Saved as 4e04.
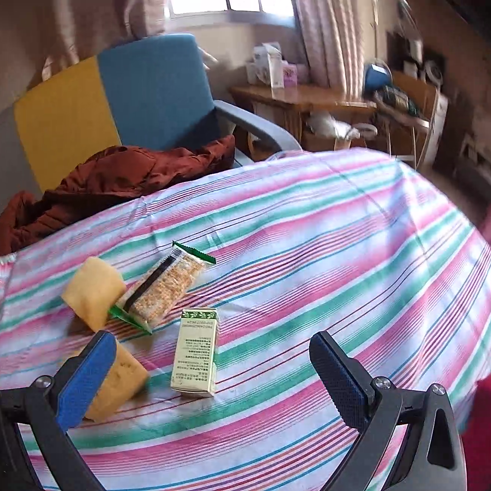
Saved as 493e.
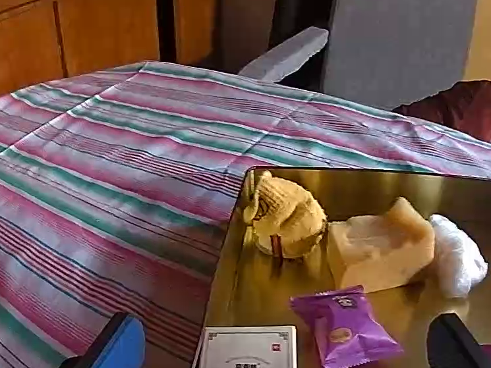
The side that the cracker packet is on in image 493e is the right.
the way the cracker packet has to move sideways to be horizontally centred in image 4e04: right.
